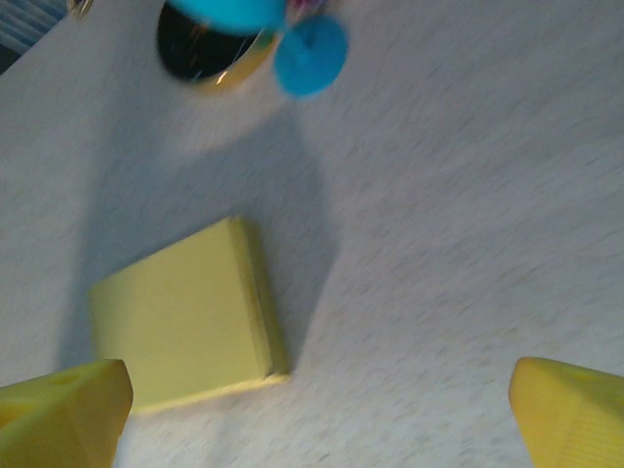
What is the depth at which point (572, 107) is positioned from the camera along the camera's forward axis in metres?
0.244

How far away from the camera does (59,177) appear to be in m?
0.499

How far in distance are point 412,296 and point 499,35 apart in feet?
0.647

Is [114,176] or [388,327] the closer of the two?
[388,327]

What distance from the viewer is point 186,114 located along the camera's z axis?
0.404m

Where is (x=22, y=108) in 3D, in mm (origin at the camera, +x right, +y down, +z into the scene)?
(-434, -193, 564)

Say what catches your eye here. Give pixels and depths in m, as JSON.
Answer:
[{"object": "paper box", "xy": [180, 317], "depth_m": 0.330}]

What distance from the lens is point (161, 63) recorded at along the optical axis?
1.317ft

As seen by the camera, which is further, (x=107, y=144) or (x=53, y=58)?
(x=53, y=58)

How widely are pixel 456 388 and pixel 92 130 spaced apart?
49.8 cm

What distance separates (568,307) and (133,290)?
1.160 ft

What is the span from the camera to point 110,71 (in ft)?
1.560

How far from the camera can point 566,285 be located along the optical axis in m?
0.234

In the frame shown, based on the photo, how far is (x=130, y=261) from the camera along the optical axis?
416 mm

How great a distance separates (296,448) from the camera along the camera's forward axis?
0.991 ft

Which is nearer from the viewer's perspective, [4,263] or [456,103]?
[456,103]

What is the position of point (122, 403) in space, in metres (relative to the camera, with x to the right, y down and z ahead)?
(-0.046, 0.040, 0.091)

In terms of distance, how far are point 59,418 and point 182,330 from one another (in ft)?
0.880
